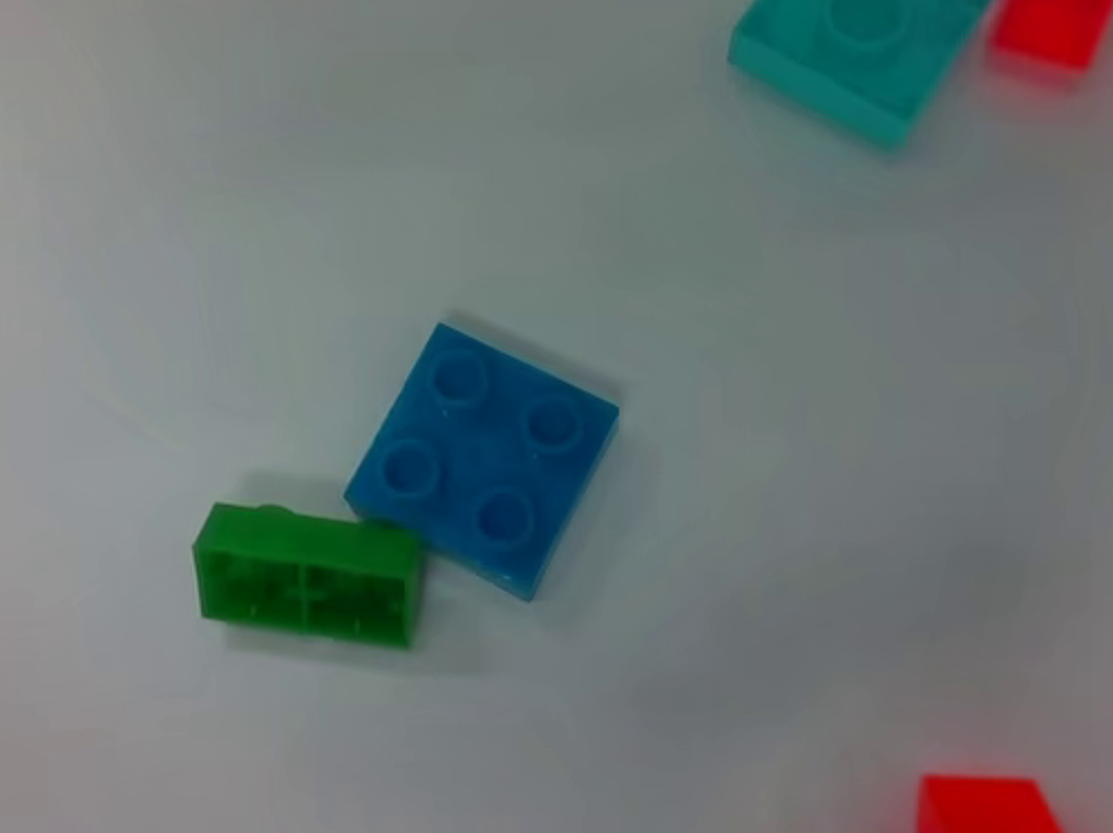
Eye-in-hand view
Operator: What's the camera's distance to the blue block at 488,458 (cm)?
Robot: 19.6 centimetres
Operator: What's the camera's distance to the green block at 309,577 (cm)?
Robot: 19.2 centimetres
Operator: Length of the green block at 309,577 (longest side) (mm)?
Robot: 32 millimetres
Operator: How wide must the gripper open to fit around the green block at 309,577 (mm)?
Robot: 17 millimetres
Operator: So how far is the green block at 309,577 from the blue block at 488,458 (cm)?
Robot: 3.0 centimetres
